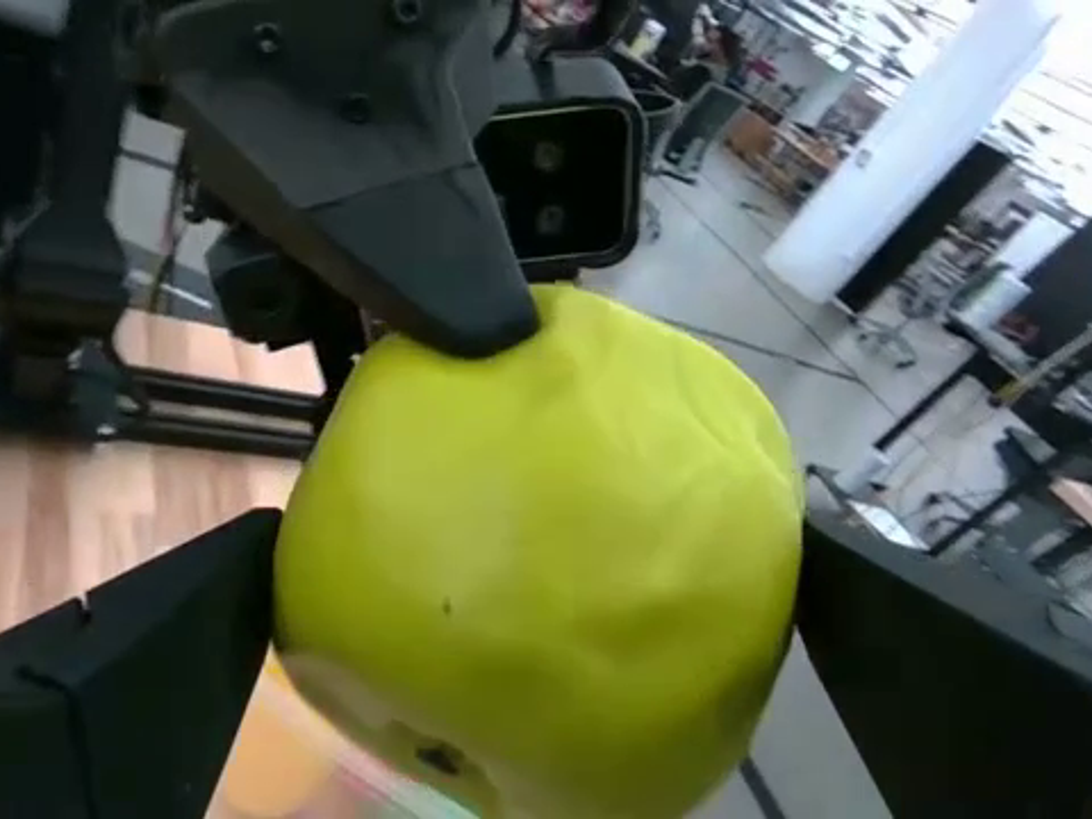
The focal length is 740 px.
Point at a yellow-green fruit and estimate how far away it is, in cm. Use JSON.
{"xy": [542, 538], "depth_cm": 8.2}
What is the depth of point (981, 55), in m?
4.126
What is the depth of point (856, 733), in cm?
9.0
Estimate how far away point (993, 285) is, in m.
3.409
